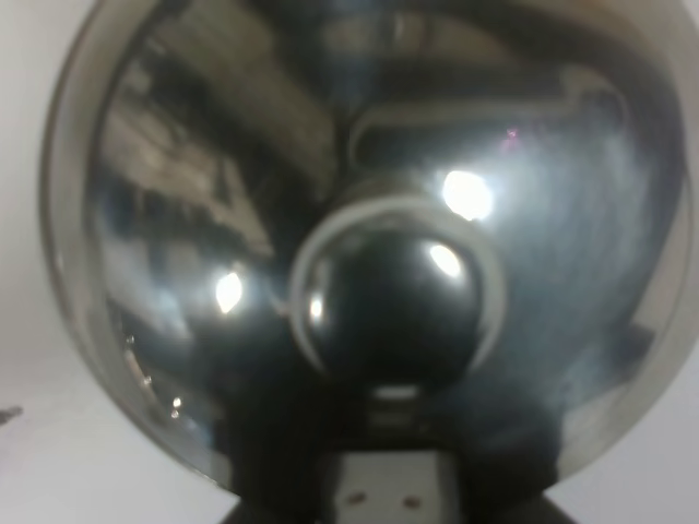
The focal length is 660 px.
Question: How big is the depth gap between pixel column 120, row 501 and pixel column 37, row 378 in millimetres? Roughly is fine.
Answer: The gap is 81 millimetres.

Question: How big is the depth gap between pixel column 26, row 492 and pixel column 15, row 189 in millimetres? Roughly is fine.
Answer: The gap is 88 millimetres.

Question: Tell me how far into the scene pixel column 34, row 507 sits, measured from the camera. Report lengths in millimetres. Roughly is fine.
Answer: Maybe 265 millimetres.

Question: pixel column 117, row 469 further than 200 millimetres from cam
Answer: Yes

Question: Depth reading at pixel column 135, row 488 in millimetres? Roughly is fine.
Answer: It's 300 millimetres away.

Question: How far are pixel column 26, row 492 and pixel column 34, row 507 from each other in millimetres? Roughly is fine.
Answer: Best guess: 11 millimetres.

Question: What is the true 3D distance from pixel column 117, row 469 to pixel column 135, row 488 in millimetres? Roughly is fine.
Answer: I get 23 millimetres.

